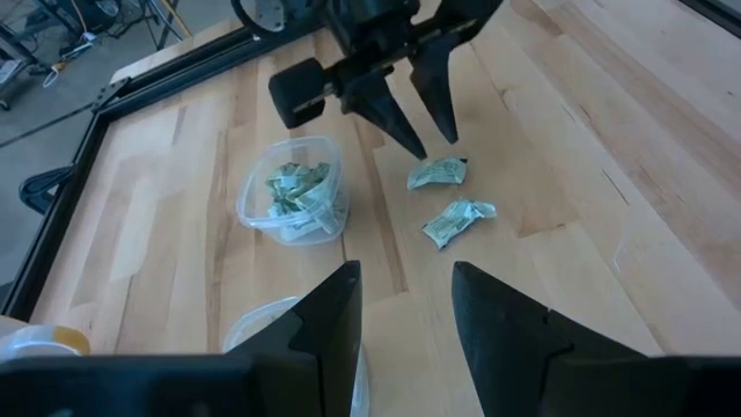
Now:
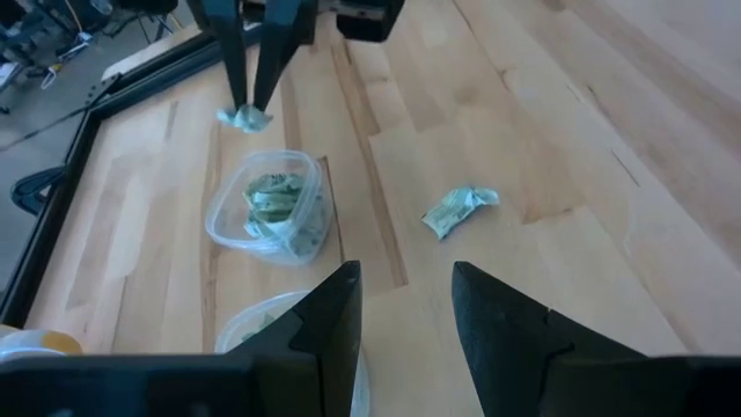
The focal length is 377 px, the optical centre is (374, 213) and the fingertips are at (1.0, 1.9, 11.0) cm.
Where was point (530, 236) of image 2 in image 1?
[525, 249]
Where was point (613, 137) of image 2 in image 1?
[605, 158]
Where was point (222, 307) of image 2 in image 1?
[227, 308]
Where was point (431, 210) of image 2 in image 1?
[431, 221]
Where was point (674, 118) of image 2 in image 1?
[663, 143]
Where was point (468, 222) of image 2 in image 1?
[466, 233]
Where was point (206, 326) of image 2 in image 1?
[211, 326]
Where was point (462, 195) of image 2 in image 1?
[461, 207]
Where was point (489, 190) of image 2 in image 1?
[487, 204]
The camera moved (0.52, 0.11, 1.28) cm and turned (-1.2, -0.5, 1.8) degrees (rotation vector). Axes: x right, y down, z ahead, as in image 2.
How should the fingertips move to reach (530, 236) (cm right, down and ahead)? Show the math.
Same point in image 1: (525, 249)
Lens distortion: small
Corrected for the turn = (525, 249) rotated by (1.2, 0.5, -1.8) degrees = (530, 236)
Shift in x = 530 - 530 = 0 px, too small to triangulate
Depth by eye: about 24.4 cm
Right of the camera = (x - centre x) * depth / focal length = (530 - 374) * 24.4 / 377 = 10.1 cm
Down from the camera = (y - centre y) * depth / focal length = (236 - 213) * 24.4 / 377 = 1.5 cm
From the fingertips = (right, down, depth) - fingertips = (10.1, 1.5, 24.4) - (1.0, 1.9, 11.0) = (9.1, -0.4, 13.4) cm
Would the fingertips close on that exact spot? no
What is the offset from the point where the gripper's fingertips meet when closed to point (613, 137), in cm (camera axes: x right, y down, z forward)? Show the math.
Same point in image 1: (605, 158)
Lens distortion: small
Corrected for the turn = (605, 158) rotated by (1.2, 0.5, -1.8) degrees = (608, 142)
Shift in x = 608 - 613 = -5 px, too small to triangulate
Depth by eye: about 26.0 cm
Right of the camera: about 16.7 cm
Down from the camera: about -5.3 cm
From the fingertips = (right, down, depth) - fingertips = (16.7, -5.3, 26.0) - (1.0, 1.9, 11.0) = (15.7, -7.2, 15.0) cm
Would the fingertips close on that exact spot? no
